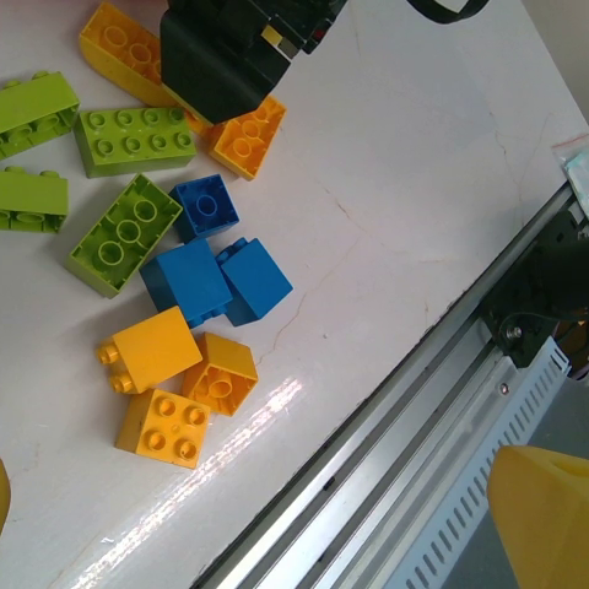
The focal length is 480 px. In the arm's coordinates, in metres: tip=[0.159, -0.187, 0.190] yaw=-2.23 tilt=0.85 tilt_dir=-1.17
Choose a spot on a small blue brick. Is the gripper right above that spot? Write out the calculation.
Small blue brick: pixel (258, 282)
Spot straight below the gripper: (80, 444)
Offset right in the image: about 0.087 m
Offset up in the image: about 0.087 m
Image right, in the arm's axes = (cos(yaw), sin(yaw)) = (cos(-2.23), sin(-2.23)) = (-0.612, -0.790)
Image up, in the arm's axes = (-sin(yaw), cos(yaw)) = (0.790, -0.612)
Move = offset right * image right + offset up * image up = 0.087 * (-0.612, -0.790) + 0.087 * (0.790, -0.612) = (0.015, -0.122) m
Target = tip + move = (0.159, -0.187) + (0.015, -0.122) = (0.174, -0.309) m
Distance to move = sqrt(0.015^2 + (-0.122)^2) = 0.123 m
Lined up (within 0.02 m)? 0.123 >= 0.02, so no
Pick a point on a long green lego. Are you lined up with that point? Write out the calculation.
Long green lego: pixel (133, 226)
Spot straight below the gripper: (80, 444)
Offset right in the image: about 0.015 m
Offset up in the image: about 0.113 m
Image right, in the arm's axes = (cos(yaw), sin(yaw)) = (cos(-2.23), sin(-2.23)) = (-0.612, -0.790)
Image up, in the arm's axes = (-sin(yaw), cos(yaw)) = (0.790, -0.612)
Move = offset right * image right + offset up * image up = 0.015 * (-0.612, -0.790) + 0.113 * (0.790, -0.612) = (0.080, -0.081) m
Target = tip + move = (0.159, -0.187) + (0.080, -0.081) = (0.239, -0.268) m
Distance to move = sqrt(0.080^2 + (-0.081)^2) = 0.114 m
Lined up (within 0.02 m)? 0.114 >= 0.02, so no
